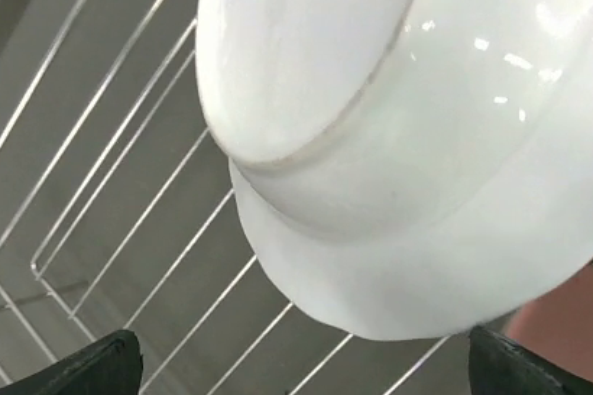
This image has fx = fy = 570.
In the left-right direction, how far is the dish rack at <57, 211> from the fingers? 15.1 cm left.
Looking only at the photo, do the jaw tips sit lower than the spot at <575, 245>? Yes.
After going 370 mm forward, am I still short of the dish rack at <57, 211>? No.
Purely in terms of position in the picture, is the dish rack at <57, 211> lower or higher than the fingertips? Higher.
